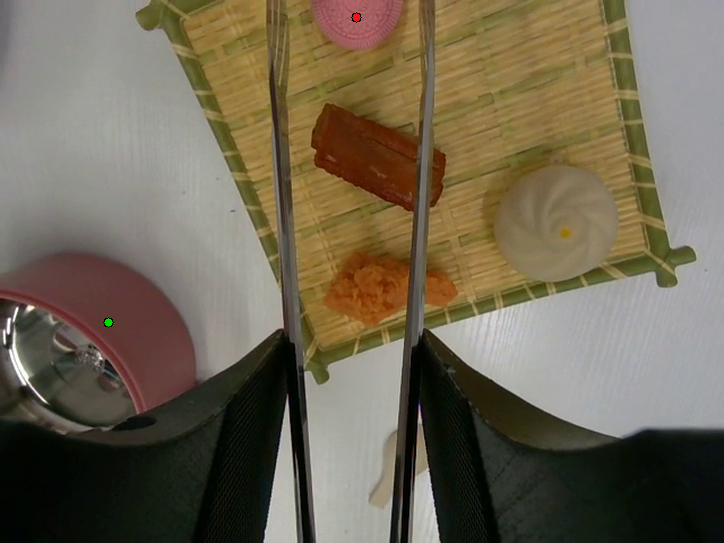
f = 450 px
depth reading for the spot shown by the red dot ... 8 inches.
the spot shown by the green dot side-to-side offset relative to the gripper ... 5 inches left.
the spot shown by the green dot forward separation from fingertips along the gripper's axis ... 2 inches.
